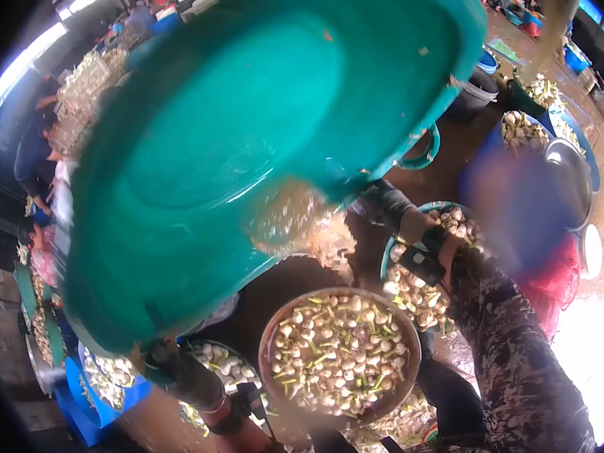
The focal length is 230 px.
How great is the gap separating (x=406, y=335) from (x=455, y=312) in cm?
63.5

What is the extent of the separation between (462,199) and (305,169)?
2.977 ft

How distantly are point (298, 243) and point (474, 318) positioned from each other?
1.316ft

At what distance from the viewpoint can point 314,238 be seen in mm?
569

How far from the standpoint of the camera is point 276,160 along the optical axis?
0.468 metres

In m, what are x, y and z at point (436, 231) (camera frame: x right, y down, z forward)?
(0.205, 0.006, 0.314)

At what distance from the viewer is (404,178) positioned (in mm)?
1077

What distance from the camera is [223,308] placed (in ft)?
2.772

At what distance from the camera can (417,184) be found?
1075 mm

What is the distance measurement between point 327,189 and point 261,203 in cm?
14.9

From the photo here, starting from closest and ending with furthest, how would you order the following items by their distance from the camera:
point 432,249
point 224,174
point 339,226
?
point 432,249
point 224,174
point 339,226

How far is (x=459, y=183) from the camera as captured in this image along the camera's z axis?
39.04 inches

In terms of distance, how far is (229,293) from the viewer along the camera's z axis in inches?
17.85

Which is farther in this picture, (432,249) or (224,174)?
(224,174)

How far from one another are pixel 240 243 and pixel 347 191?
26.0 centimetres

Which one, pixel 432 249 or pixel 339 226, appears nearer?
pixel 432 249

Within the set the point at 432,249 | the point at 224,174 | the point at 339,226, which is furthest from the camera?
the point at 339,226

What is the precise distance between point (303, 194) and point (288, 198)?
3.5 cm

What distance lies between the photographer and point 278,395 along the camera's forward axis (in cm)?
78.8

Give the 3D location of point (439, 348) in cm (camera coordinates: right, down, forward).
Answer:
(64.0, 57.9, 84.5)

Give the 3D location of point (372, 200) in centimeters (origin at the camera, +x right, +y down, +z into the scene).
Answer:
(13.6, -5.2, 43.4)

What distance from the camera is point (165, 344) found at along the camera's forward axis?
0.224 meters
